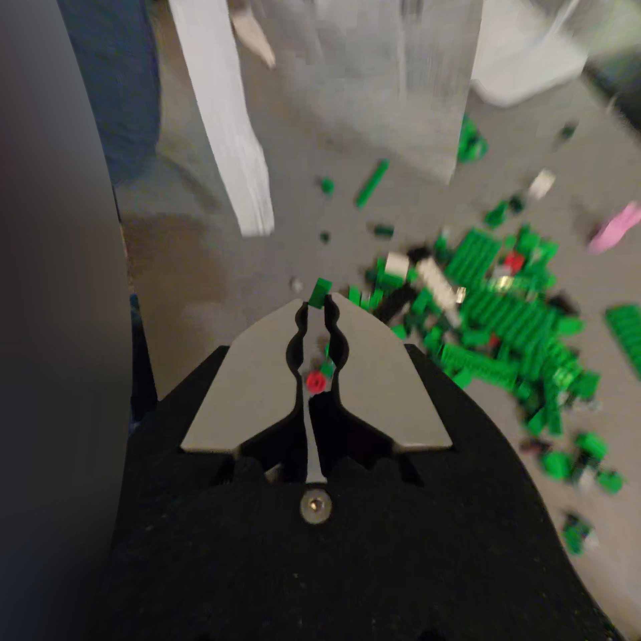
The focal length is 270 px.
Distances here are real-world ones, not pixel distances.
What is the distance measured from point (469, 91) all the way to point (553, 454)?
1.327 ft

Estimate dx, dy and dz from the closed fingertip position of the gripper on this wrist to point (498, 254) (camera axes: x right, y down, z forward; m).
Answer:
(0.180, -0.056, 0.125)

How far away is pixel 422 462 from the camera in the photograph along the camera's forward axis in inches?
2.39

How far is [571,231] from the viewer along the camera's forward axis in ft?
0.919

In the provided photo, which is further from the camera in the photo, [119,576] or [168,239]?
[168,239]

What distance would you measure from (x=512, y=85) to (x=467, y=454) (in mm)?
463

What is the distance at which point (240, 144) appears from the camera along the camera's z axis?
0.174 m

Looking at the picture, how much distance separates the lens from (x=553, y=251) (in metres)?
0.263

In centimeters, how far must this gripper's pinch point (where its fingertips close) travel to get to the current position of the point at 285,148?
23.6

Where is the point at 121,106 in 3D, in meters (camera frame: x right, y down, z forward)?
(-0.161, -0.172, 0.217)

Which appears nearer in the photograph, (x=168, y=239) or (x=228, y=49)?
(x=228, y=49)

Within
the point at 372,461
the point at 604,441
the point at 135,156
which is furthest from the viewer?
the point at 135,156

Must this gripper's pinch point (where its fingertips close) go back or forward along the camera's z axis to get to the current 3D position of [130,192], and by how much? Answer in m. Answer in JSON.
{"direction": "forward", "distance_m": 0.125}

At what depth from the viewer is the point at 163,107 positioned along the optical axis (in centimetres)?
30.3

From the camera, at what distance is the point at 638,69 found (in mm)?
354

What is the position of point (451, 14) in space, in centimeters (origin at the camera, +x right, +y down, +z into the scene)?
(5.6, -13.0, 11.4)

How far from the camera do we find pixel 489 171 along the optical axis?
0.975 feet

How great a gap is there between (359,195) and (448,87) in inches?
5.82

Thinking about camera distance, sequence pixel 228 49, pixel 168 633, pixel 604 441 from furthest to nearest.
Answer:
pixel 604 441
pixel 228 49
pixel 168 633

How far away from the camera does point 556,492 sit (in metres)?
0.211

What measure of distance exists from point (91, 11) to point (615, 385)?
18.68 inches

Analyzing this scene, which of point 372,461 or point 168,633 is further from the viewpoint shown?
point 372,461

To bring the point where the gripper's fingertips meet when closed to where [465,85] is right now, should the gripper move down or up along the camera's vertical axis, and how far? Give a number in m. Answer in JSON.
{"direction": "up", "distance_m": 0.105}

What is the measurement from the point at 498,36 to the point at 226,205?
0.411 m

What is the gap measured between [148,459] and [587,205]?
1.407 feet

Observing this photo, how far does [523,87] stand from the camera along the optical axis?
13.01 inches

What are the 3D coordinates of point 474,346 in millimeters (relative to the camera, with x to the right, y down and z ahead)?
(138, 23, 241)
